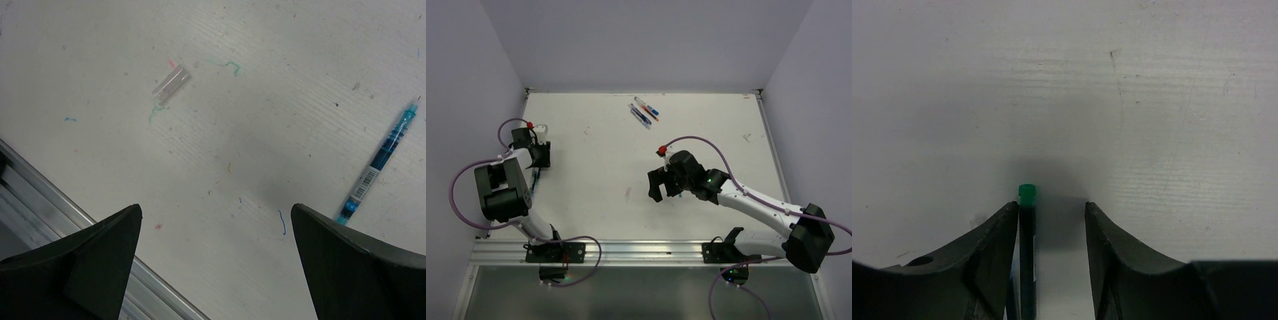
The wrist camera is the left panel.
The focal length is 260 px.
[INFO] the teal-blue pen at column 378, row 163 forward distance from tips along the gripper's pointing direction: 53 millimetres
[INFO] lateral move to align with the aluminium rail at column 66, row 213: Left 181 millimetres
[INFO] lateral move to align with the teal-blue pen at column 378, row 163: Right 131 millimetres
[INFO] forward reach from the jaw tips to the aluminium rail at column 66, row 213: 72 millimetres
